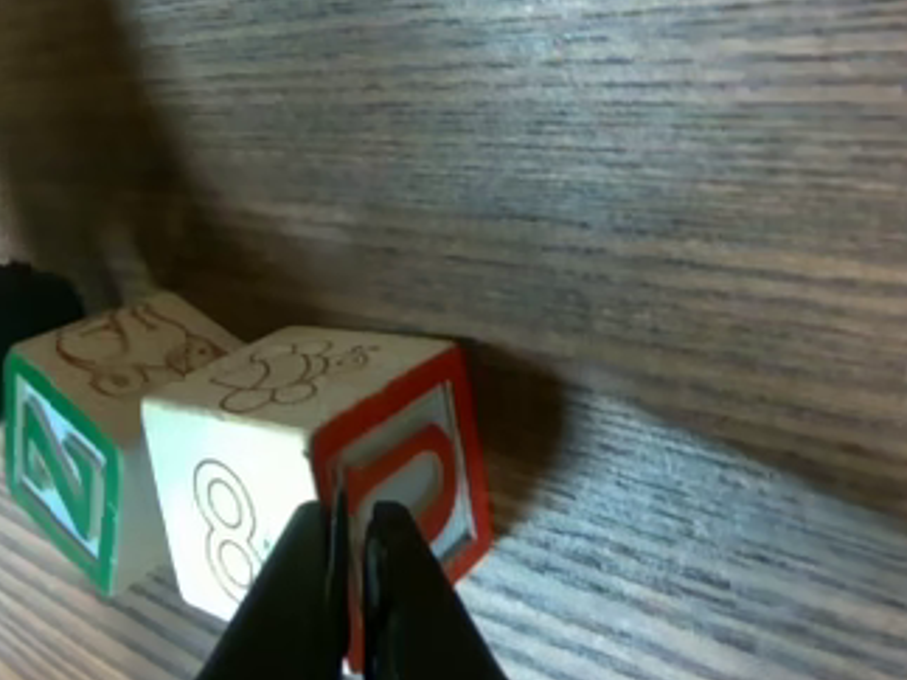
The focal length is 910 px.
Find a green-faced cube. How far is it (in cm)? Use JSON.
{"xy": [80, 372], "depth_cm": 13.2}
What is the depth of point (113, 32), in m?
0.150
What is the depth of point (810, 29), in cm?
8.1
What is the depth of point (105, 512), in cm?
12.3
